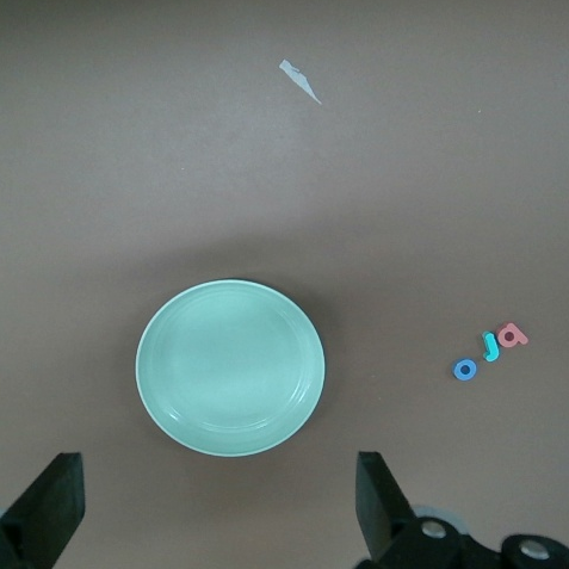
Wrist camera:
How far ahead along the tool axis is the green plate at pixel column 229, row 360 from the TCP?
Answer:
Something like 340 mm.
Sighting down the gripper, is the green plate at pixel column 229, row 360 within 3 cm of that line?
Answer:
No
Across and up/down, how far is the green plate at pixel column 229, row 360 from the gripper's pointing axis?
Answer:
You'd move 13 mm left and 48 mm down.
